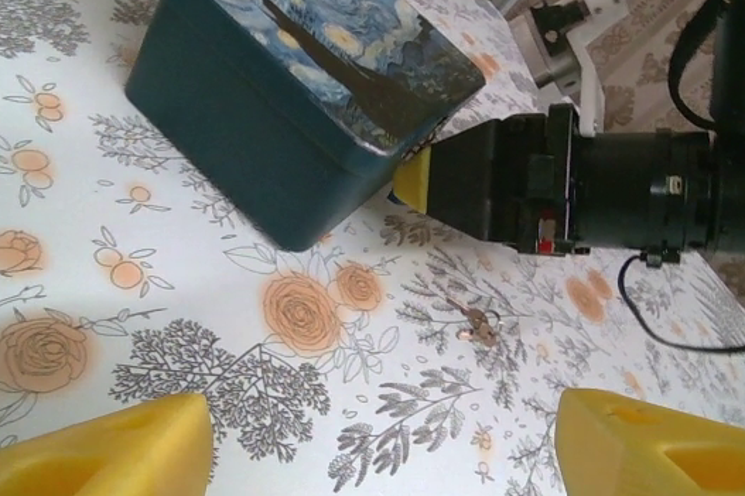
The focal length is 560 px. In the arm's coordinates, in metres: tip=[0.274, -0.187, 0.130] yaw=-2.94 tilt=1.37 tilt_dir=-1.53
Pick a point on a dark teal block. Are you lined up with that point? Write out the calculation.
Dark teal block: pixel (298, 58)
Spot straight below the gripper: below the image
Error right in the image ≈ -0.015 m
Error up in the image ≈ 0.176 m
Image right, in the arm's axes = (cos(yaw), sin(yaw)) = (cos(-2.94), sin(-2.94)) = (-0.980, -0.200)
Image up, in the arm's axes = (-sin(yaw), cos(yaw)) = (0.200, -0.980)
Move = error right × image right + error up × image up = -0.015 × (-0.980, -0.200) + 0.176 × (0.200, -0.980) = (0.050, -0.169) m
New position = tip + move = (0.274, -0.187) + (0.050, -0.169) = (0.324, -0.356) m
Length of the move = √(0.050² + (-0.169)²) = 0.176 m
Lined up (within 0.02 m)? 0.176 ≥ 0.02, so no
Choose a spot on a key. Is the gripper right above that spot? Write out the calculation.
Key: pixel (478, 324)
Spot straight below the gripper: below the image
Error right in the image ≈ 0.158 m
Error up in the image ≈ 0.158 m
Image right, in the arm's axes = (cos(yaw), sin(yaw)) = (cos(-2.94), sin(-2.94)) = (-0.980, -0.200)
Image up, in the arm's axes = (-sin(yaw), cos(yaw)) = (0.200, -0.980)
Move = error right × image right + error up × image up = 0.158 × (-0.980, -0.200) + 0.158 × (0.200, -0.980) = (-0.123, -0.186) m
New position = tip + move = (0.274, -0.187) + (-0.123, -0.186) = (0.151, -0.373) m
Length of the move = √((-0.123)² + (-0.186)²) = 0.223 m
Lined up (within 0.02 m)? 0.223 ≥ 0.02, so no
